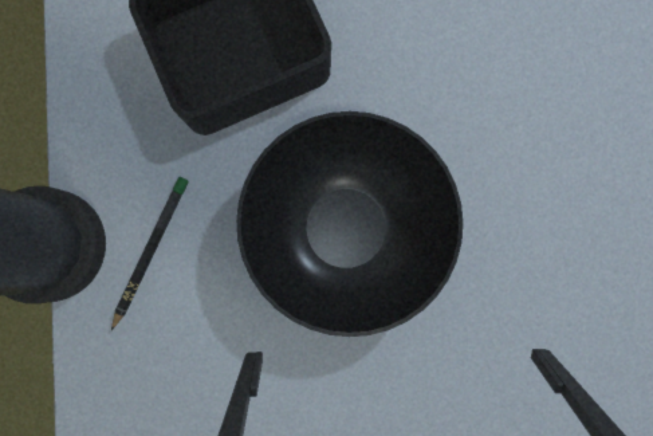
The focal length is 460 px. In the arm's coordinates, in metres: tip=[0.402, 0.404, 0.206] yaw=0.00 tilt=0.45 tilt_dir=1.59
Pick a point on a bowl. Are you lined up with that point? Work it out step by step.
Bowl: at (349, 224)
Spot straight below the gripper: (360, 311)
Gap right in the image ≈ -0.005 m
Gap up in the image ≈ 0.066 m
Image right, in the arm's axes = (cos(yaw), sin(yaw)) = (cos(0.00), sin(0.00)) = (1.000, 0.000)
Image up, in the arm's axes = (-sin(yaw), cos(yaw)) = (0.000, 1.000)
Move = gap right × image right + gap up × image up = -0.005 × (1.000, 0.000) + 0.066 × (0.000, 1.000) = (-0.005, 0.066) m
Goal = tip + move = (0.402, 0.404) + (-0.005, 0.066) = (0.397, 0.470) m
Length of the move = √((-0.005)² + 0.066²) = 0.066 m
Lined up (within 0.02 m)? 0.066 ≥ 0.02, so no
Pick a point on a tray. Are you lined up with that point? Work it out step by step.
Tray: at (233, 34)
Spot straight below the gripper: (360, 311)
Gap right in the image ≈ -0.096 m
Gap up in the image ≈ 0.222 m
Image right, in the arm's axes = (cos(yaw), sin(yaw)) = (cos(0.00), sin(0.00)) = (1.000, 0.000)
Image up, in the arm's axes = (-sin(yaw), cos(yaw)) = (0.000, 1.000)
Move = gap right × image right + gap up × image up = -0.096 × (1.000, 0.000) + 0.222 × (0.000, 1.000) = (-0.096, 0.222) m
Goal = tip + move = (0.402, 0.404) + (-0.096, 0.222) = (0.306, 0.626) m
Length of the move = √((-0.096)² + 0.222²) = 0.242 m
Lined up (within 0.02 m)? 0.242 ≥ 0.02, so no
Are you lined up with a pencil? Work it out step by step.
Pencil: at (149, 250)
Spot straight below the gripper: (360, 311)
Gap right in the image ≈ -0.161 m
Gap up in the image ≈ 0.048 m
Image right, in the arm's axes = (cos(yaw), sin(yaw)) = (cos(0.00), sin(0.00)) = (1.000, 0.000)
Image up, in the arm's axes = (-sin(yaw), cos(yaw)) = (0.000, 1.000)
Move = gap right × image right + gap up × image up = -0.161 × (1.000, 0.000) + 0.048 × (0.000, 1.000) = (-0.161, 0.048) m
Goal = tip + move = (0.402, 0.404) + (-0.161, 0.048) = (0.241, 0.452) m
Length of the move = √((-0.161)² + 0.048²) = 0.168 m
Lined up (within 0.02 m)? 0.168 ≥ 0.02, so no
